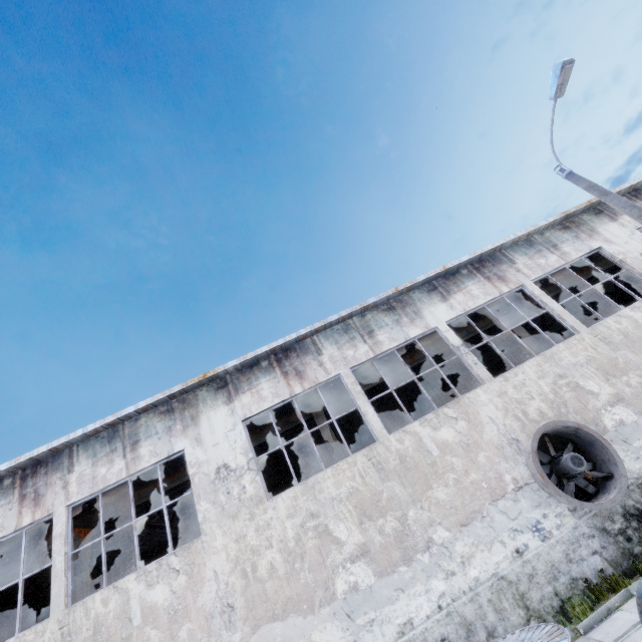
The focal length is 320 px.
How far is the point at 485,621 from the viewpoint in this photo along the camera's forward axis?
747 cm

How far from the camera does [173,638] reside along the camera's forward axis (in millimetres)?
7859

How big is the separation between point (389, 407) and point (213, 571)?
18.5 meters

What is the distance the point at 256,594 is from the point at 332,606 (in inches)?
76.8

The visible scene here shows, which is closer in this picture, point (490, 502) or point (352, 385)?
point (490, 502)

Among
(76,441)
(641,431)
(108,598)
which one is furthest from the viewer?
(76,441)

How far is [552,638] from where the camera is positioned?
17.4 ft

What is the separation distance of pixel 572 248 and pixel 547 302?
341 cm

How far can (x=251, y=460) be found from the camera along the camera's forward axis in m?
10.0

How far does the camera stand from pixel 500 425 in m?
9.86

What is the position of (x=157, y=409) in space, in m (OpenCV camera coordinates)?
(-5.75, 3.13, 11.32)

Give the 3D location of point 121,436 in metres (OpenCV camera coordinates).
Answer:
(-6.76, 3.93, 10.89)

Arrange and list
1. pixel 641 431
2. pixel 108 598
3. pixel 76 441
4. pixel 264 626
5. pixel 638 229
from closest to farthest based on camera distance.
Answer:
pixel 264 626 < pixel 108 598 < pixel 641 431 < pixel 76 441 < pixel 638 229

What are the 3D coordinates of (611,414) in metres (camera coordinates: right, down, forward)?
(8.79, 2.84, 9.72)

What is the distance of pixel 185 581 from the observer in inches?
333

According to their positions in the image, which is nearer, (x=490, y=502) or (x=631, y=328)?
(x=490, y=502)

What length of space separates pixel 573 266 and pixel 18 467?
2785 cm

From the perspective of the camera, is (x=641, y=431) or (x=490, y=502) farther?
(x=641, y=431)

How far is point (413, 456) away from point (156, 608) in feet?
25.7

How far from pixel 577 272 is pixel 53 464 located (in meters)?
23.8

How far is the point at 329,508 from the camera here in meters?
9.09

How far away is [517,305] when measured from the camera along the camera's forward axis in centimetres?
1564

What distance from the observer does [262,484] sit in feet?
31.9
